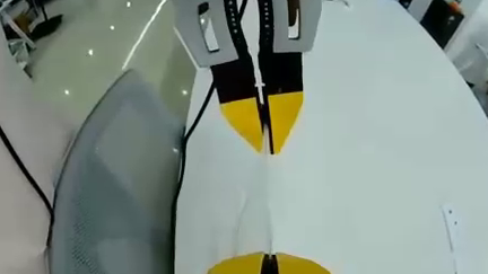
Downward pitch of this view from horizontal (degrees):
56°
